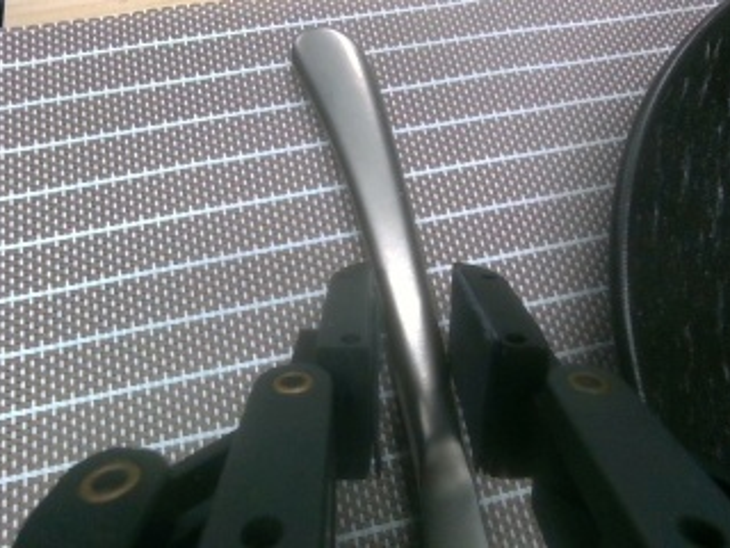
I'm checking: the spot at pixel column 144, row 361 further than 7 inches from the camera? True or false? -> false
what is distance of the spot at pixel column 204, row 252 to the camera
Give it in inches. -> 4.5 inches
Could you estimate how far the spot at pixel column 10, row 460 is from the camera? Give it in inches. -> 3.9 inches
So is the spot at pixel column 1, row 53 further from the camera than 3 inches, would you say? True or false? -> true
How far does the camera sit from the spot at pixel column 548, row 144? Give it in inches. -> 5.1 inches
